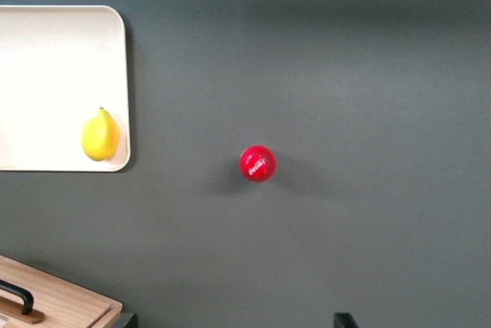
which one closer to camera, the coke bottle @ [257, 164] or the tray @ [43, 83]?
the coke bottle
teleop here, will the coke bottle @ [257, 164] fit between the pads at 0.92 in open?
nope
